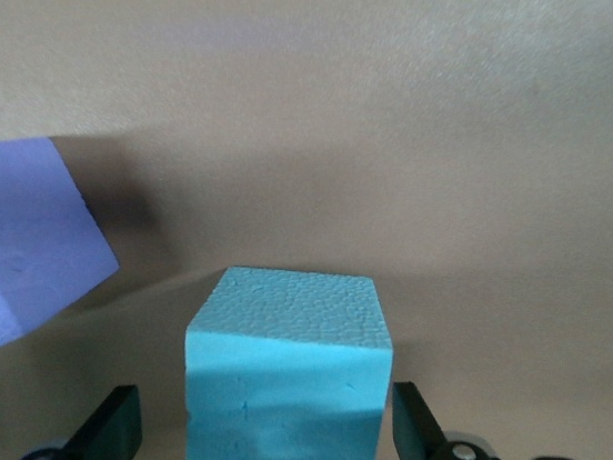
Input: How much distance separates the camera from the light blue block at x=288, y=392 in inches?
Output: I'd estimate 5 inches.
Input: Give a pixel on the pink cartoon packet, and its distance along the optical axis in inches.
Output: This photo doesn't show any pink cartoon packet.
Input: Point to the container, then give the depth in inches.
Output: I can't see the container here.
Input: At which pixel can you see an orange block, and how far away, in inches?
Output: I can't spot any orange block.
